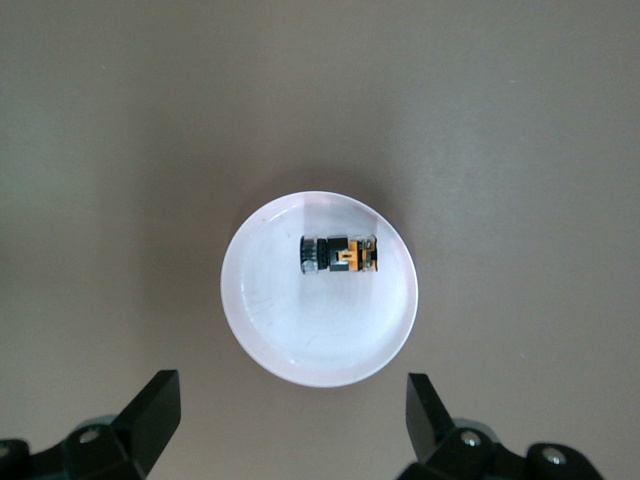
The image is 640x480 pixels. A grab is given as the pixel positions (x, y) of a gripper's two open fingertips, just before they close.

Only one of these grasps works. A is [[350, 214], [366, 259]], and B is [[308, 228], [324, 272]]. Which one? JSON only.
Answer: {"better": "B", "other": "finger_hits_object"}

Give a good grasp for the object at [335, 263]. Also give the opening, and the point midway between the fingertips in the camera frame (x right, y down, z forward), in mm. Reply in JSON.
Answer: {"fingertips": [[341, 223], [343, 276]], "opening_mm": 50, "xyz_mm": [18, 8, 358]}

